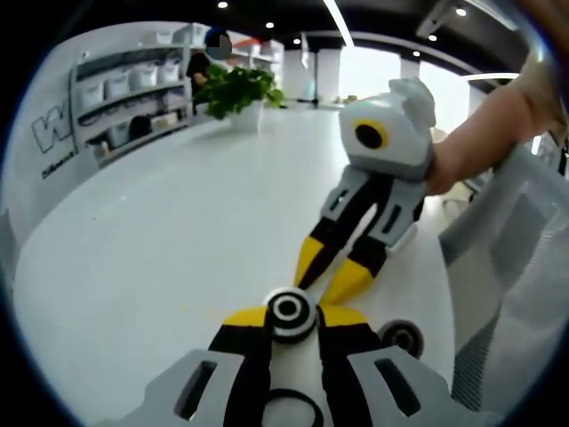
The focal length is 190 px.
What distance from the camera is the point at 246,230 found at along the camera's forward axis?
22.0 cm

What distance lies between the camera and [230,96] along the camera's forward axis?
1.857ft

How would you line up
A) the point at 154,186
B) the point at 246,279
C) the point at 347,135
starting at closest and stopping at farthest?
1. the point at 347,135
2. the point at 246,279
3. the point at 154,186

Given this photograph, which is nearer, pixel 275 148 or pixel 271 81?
pixel 275 148

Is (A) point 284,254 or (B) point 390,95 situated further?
(A) point 284,254

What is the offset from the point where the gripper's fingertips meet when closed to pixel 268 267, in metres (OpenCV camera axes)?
(-0.026, -0.012, 0.063)

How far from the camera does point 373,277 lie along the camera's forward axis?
12.5cm

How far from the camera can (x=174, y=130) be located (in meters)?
1.917

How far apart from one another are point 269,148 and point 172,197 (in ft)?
0.970

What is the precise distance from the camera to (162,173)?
39.0cm

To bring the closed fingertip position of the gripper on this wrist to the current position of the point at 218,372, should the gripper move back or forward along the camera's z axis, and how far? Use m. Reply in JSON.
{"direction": "back", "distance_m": 0.073}

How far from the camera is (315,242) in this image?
0.158 metres

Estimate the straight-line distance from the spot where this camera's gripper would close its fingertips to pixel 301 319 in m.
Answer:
0.012

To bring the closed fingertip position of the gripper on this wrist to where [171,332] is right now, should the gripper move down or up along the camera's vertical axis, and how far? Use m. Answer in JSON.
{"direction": "down", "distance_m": 0.036}

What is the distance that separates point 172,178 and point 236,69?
0.519 meters

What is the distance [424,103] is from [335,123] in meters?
0.935

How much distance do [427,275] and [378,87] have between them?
5.283 metres

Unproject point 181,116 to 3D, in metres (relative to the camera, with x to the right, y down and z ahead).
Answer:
(-1.564, -1.478, 2.083)

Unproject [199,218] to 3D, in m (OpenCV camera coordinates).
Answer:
(-0.126, -0.002, 0.240)

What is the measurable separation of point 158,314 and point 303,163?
1.218 feet

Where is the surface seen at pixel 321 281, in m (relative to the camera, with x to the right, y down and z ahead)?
(0.027, 0.056, 0.165)

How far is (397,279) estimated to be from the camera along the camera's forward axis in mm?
162

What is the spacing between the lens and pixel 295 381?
9.6cm

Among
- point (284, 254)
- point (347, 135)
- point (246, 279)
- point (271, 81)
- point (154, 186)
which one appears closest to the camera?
point (347, 135)

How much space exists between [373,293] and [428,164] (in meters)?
0.123

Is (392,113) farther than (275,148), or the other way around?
(275,148)

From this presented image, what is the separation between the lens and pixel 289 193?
29.0 cm
